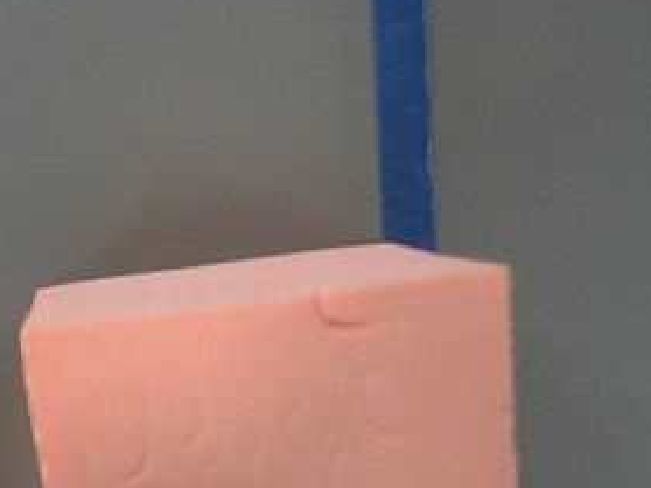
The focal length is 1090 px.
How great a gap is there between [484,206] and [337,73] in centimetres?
3.6

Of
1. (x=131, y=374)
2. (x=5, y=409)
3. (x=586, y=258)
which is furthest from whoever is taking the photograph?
(x=586, y=258)

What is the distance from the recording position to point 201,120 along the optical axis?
192 millimetres

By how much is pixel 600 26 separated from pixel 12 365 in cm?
12.1

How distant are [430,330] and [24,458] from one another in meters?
0.087

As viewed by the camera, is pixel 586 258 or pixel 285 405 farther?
pixel 586 258

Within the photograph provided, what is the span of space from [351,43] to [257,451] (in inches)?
3.46

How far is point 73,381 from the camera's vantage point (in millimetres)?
130

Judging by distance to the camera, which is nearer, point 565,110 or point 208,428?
point 208,428

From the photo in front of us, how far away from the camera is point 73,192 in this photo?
188 mm

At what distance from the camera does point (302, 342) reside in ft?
0.445

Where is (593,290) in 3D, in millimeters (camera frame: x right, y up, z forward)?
(49, -9, 209)

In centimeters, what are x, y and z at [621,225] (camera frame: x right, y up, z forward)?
(5.4, 0.3, 20.9)

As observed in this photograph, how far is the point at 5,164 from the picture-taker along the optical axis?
0.185 meters

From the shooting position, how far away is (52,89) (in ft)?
0.611

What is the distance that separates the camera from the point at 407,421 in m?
0.139

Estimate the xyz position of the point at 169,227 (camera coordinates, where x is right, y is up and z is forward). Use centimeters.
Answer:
(-2.7, 0.3, 19.2)

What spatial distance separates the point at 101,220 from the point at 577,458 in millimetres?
100

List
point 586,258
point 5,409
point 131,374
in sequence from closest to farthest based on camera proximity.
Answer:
point 131,374 → point 5,409 → point 586,258

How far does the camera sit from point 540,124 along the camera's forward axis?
0.205 meters

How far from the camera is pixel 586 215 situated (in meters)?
0.208

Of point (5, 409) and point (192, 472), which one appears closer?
point (192, 472)
